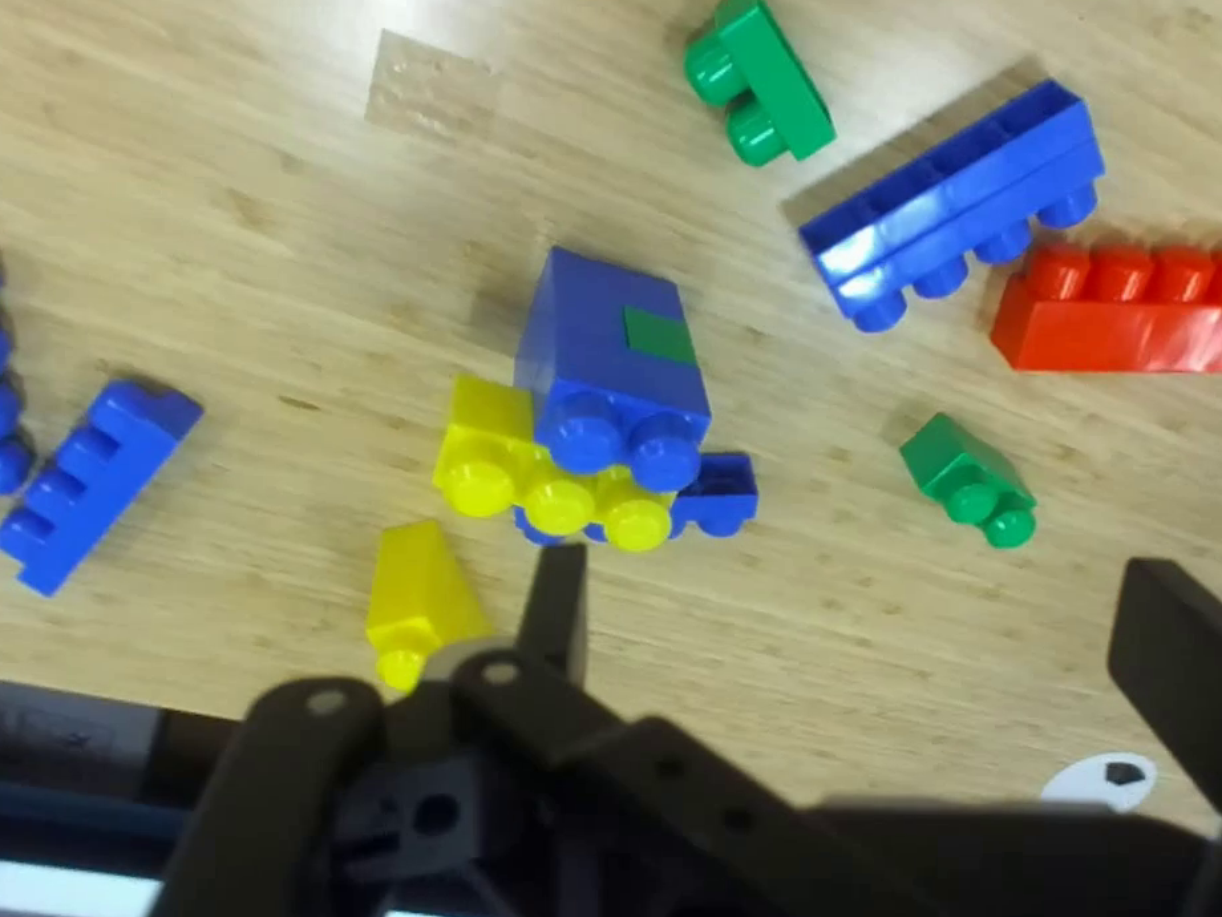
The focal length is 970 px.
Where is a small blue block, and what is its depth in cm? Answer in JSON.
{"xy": [715, 505], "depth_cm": 50.4}
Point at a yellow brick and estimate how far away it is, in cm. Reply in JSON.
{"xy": [425, 611], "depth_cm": 47.2}
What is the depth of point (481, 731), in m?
0.107
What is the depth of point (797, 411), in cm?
51.6
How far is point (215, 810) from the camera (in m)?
0.091
